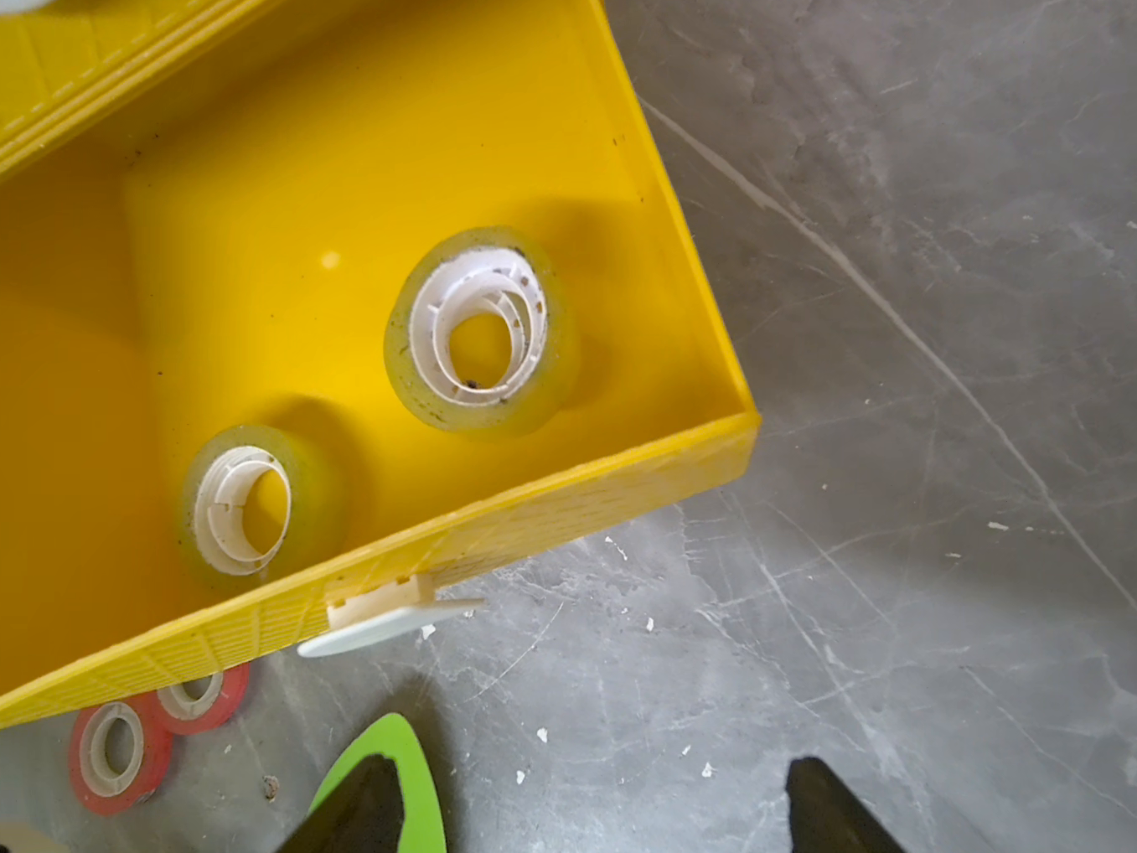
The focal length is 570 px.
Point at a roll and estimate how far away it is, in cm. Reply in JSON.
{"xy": [488, 271], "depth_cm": 14.9}
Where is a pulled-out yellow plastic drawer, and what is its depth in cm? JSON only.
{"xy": [169, 278], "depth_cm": 20.1}
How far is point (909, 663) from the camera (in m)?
0.197
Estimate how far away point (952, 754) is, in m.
0.190
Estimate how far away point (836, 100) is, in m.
0.238
